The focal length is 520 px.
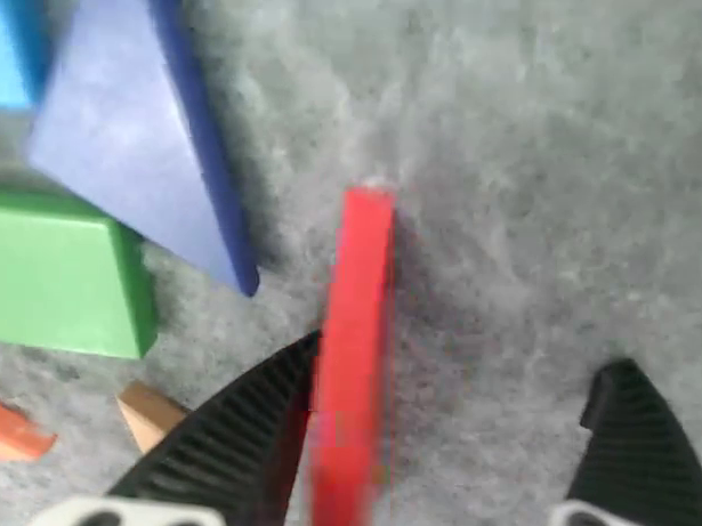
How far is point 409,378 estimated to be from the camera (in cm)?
11.7

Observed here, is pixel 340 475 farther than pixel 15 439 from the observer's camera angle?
No

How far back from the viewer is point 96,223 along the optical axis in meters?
0.097

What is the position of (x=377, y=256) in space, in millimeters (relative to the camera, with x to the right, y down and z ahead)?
(5, -1, 89)

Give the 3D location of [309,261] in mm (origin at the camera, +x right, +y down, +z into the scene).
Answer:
(-8, 0, 105)

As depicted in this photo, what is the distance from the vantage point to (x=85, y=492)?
0.519ft

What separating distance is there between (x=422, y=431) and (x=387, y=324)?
0.034 m

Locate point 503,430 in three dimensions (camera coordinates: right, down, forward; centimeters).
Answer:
(3.6, 3.9, 12.2)

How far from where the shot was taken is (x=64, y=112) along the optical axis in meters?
0.086

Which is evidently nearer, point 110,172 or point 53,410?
point 110,172

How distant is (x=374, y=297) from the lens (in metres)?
0.086

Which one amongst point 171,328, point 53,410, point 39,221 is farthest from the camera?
point 53,410

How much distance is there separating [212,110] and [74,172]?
0.027 metres

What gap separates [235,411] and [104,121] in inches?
2.18

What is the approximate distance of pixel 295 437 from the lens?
4.10 inches

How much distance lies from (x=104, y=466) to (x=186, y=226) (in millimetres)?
95

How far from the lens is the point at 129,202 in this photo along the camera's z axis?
0.306ft

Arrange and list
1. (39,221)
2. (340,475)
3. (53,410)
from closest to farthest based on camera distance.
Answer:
(340,475) < (39,221) < (53,410)

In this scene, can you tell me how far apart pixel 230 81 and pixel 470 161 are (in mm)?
43

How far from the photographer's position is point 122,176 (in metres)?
0.091

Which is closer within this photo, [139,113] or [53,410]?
[139,113]

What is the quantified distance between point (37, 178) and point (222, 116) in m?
0.042

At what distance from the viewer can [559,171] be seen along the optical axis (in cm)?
8.8
